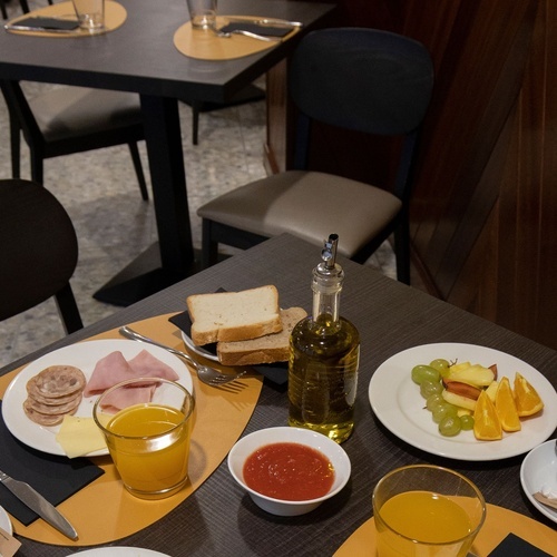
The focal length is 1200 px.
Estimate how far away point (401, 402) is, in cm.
149.1
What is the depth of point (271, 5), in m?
2.832
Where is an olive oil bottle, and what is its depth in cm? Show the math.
Position in the image: (324, 357)
Opposite edges: (322, 432), (329, 236)
Apparent size = sqrt((329 - 322)^2 + (432 - 236)^2) = 196 px
Actual size ≈ 23.0 cm
Distance from the camera = focal length * actual size / apparent size = 1200 * 23.0 / 196 = 140.8 cm
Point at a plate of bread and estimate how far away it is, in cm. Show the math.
Position in the image: (240, 326)
Opposite edges: (178, 325), (303, 318)
Apparent size = sqrt((303 - 178)^2 + (325 - 318)^2) = 125 px
Actual size ≈ 16.3 cm
Distance from the camera = focal length * actual size / apparent size = 1200 * 16.3 / 125 = 156.5 cm
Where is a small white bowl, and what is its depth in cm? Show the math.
Position in the image: (290, 438)
Opposite edges: (228, 460), (350, 471)
Apparent size = sqrt((350 - 228)^2 + (471 - 460)^2) = 122 px
Actual size ≈ 14.0 cm
Distance from the camera = focal length * actual size / apparent size = 1200 * 14.0 / 122 = 137.7 cm
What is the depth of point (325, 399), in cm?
141.9
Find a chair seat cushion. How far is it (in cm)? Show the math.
Position in the image: (306, 208)
Opposite edges: (202, 206), (398, 211)
Apparent size = sqrt((398 - 202)^2 + (211 - 206)^2) = 196 px
Actual size ≈ 40.8 cm
Distance from the camera = focal length * actual size / apparent size = 1200 * 40.8 / 196 = 249.8 cm
